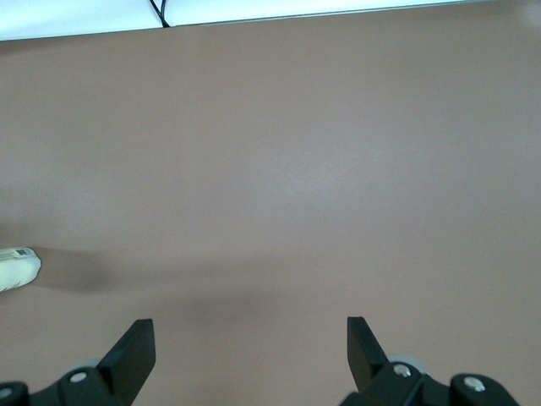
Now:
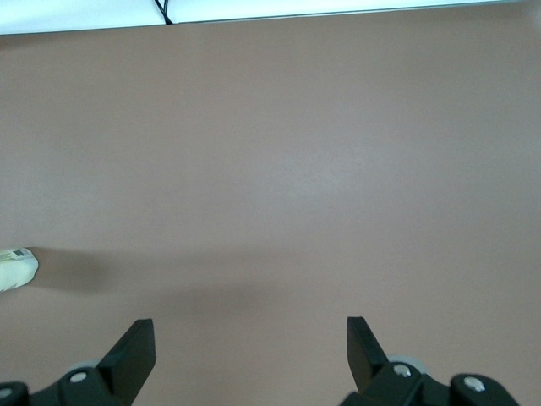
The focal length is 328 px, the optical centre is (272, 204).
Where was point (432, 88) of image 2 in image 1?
[425, 84]
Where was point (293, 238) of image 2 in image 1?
[291, 234]
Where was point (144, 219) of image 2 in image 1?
[143, 218]
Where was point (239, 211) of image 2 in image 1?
[237, 208]
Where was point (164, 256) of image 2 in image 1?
[164, 254]
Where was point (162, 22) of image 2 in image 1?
[159, 25]
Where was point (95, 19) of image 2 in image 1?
[94, 24]
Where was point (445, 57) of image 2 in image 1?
[436, 54]
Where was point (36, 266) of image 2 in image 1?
[39, 265]
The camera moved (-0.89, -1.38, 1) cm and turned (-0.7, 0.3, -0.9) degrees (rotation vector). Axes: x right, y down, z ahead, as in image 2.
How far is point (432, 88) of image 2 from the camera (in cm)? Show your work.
Match in image 1: (425, 84)
Lens distortion: small
With the camera's turn undone = (425, 84) rotated by (0.7, -0.3, 0.9) degrees = (425, 82)
Parallax in x = 425 − 432 = -7 px, too small to triangulate
Estimated depth ≈ 61.6 cm
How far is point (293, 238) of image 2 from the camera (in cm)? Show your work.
Match in image 1: (291, 234)
Lens distortion: small
With the camera's turn undone = (291, 234) rotated by (0.7, -0.3, 0.9) degrees = (289, 230)
Parallax in y = 230 − 238 = -8 px, too small to triangulate
Estimated depth ≈ 61.5 cm
